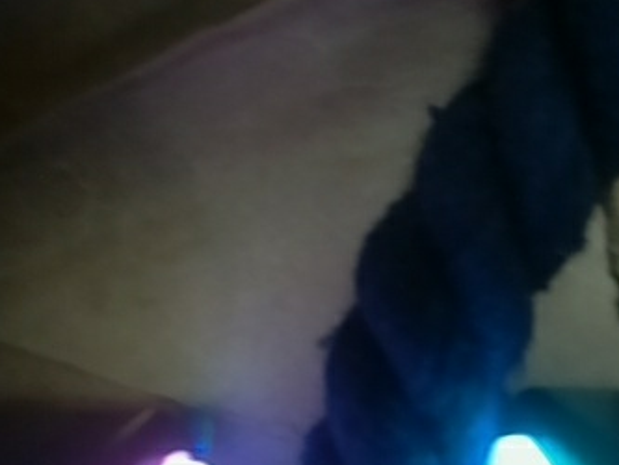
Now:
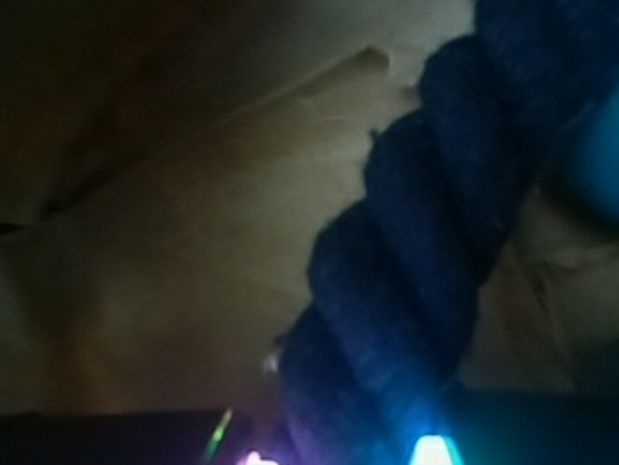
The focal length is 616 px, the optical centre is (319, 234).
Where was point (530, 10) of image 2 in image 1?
moved
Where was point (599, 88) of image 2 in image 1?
moved
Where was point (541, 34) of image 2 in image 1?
moved
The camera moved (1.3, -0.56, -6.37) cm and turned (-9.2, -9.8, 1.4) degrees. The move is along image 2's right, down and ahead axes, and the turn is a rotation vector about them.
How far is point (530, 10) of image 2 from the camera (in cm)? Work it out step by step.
In image 1: it moved, so can't triangulate
Depth ≈ 8.5 cm
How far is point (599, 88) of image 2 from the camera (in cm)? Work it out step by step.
In image 1: it moved, so can't triangulate
Depth ≈ 8.3 cm
